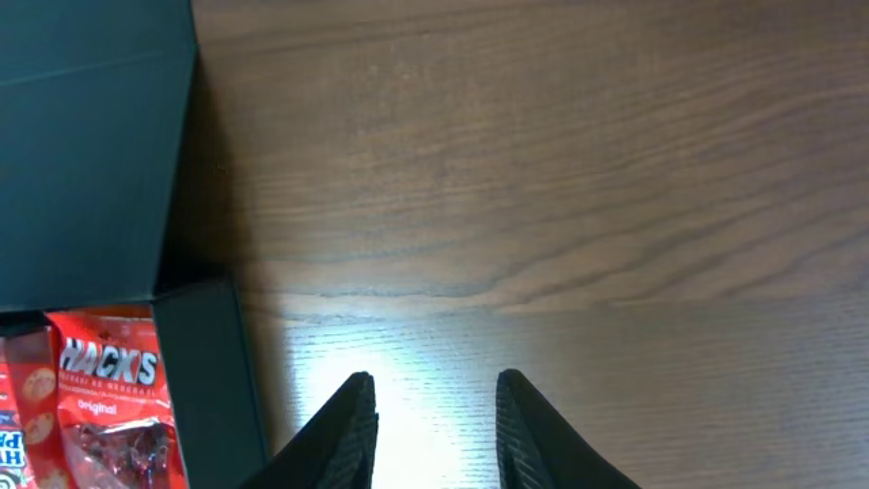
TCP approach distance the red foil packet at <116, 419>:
144 mm
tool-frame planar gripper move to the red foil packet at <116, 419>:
left by 212 mm, then down by 158 mm
